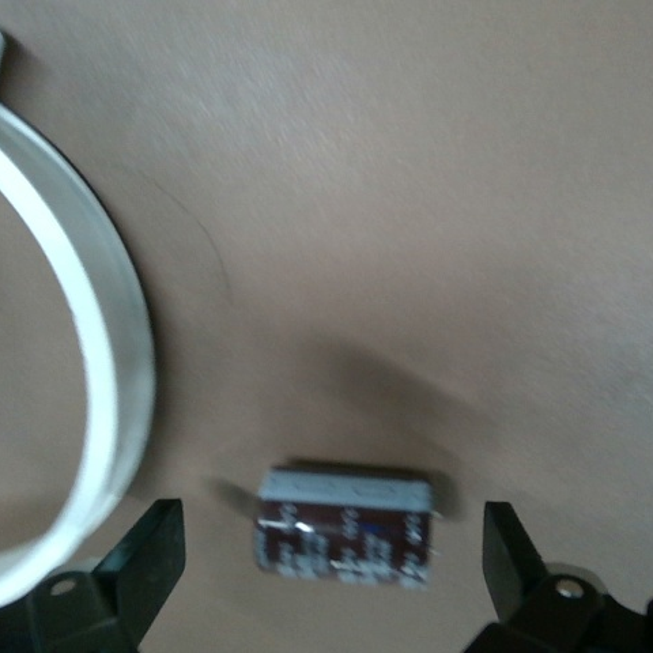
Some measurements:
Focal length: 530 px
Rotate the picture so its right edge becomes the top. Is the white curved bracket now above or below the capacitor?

below

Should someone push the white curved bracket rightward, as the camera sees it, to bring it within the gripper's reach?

yes

